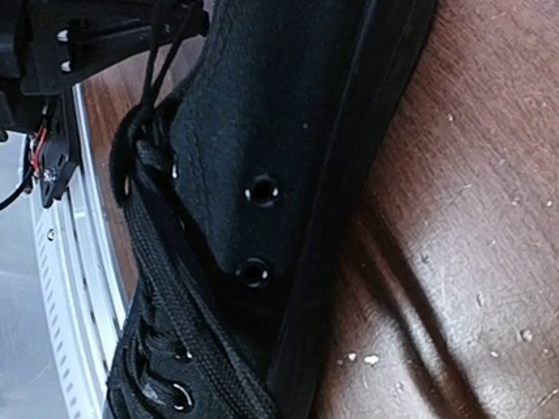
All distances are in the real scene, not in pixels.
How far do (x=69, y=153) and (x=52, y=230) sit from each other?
2.72 inches

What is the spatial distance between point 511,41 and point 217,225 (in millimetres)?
94

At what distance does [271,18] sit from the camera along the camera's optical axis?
3.72 inches

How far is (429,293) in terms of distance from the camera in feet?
0.39

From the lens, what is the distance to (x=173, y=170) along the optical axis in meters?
0.11

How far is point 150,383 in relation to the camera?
0.12 metres

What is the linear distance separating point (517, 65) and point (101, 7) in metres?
0.15

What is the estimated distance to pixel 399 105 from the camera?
0.13 m

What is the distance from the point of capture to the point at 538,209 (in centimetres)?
9.9

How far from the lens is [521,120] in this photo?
0.10 metres

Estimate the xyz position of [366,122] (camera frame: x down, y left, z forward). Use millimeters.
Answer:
(-24, -24, 117)

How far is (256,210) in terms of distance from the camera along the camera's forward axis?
0.11 m

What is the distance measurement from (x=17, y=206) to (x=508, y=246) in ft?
1.54

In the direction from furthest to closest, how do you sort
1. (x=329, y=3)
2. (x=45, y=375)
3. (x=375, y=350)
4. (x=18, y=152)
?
(x=18, y=152) > (x=45, y=375) > (x=375, y=350) > (x=329, y=3)

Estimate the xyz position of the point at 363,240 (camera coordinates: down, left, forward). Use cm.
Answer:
(1.0, -2.6, 13.5)

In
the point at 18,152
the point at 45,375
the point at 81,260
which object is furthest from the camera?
the point at 18,152

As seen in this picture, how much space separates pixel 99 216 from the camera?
0.27 m

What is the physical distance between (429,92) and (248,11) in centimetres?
6.0

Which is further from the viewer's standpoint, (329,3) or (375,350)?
(375,350)

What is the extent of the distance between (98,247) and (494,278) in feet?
0.77

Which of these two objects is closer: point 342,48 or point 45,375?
point 342,48

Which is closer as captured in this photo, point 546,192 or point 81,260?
point 546,192

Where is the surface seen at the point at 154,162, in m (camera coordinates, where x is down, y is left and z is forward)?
(-0.013, 0.034, 0.116)
